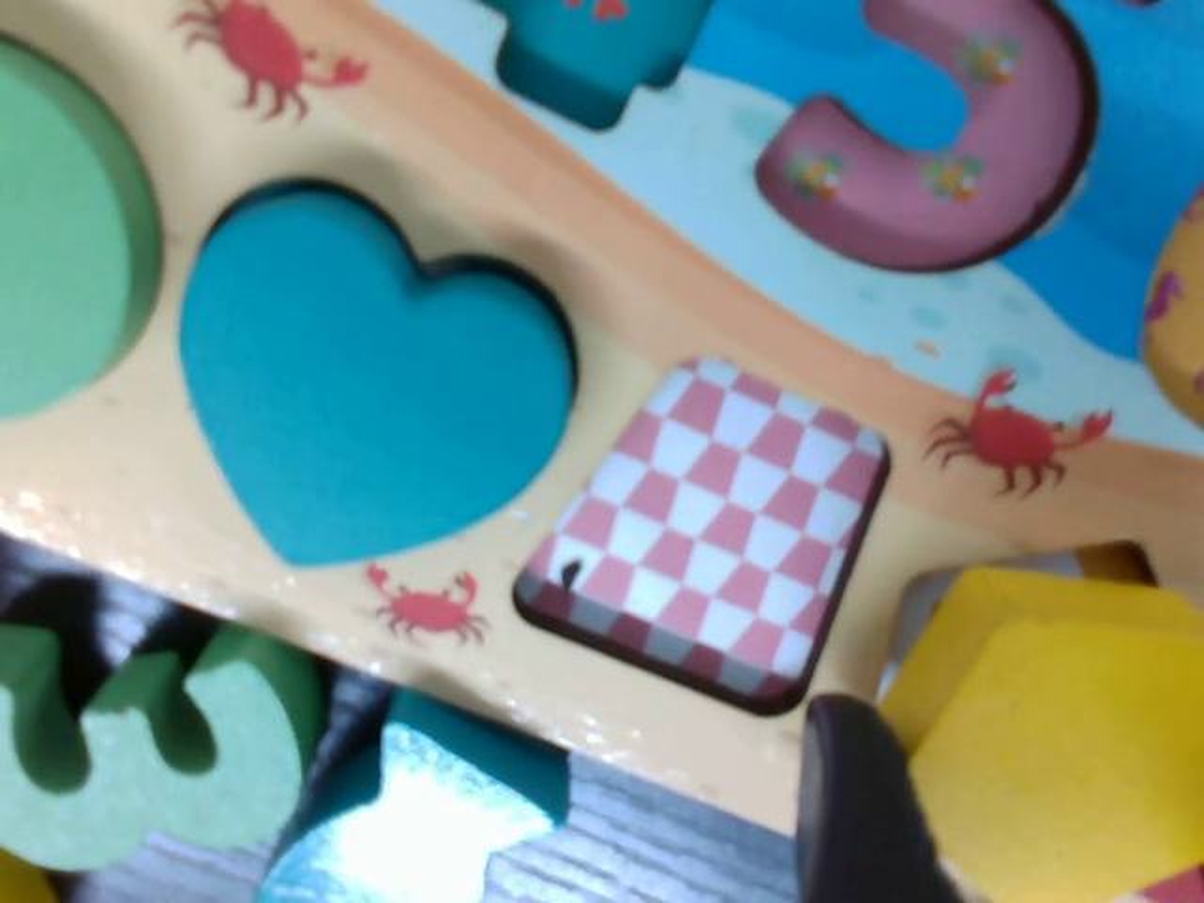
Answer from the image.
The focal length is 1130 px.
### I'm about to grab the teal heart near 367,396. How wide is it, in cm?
Approximately 3.6 cm.

